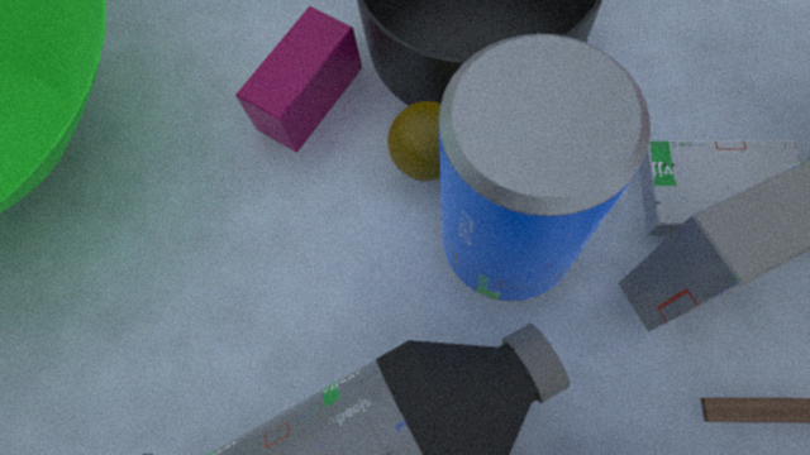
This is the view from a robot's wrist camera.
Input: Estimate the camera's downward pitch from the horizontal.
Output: 69 degrees
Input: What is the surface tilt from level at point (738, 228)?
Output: 0 degrees
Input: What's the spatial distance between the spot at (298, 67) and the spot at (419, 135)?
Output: 7.6 centimeters
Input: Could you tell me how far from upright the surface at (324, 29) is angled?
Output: 90 degrees
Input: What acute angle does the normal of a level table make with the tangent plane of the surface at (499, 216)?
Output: 0 degrees
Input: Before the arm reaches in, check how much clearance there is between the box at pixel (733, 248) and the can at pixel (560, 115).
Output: 2.4 centimeters
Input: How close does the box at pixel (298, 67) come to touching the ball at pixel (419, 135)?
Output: 4.4 centimeters
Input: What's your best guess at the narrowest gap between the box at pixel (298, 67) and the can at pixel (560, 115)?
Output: 9.0 centimeters
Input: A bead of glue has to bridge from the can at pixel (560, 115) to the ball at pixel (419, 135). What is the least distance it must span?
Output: 0.8 centimeters
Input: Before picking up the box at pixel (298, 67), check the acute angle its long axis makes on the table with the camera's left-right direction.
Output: 57 degrees
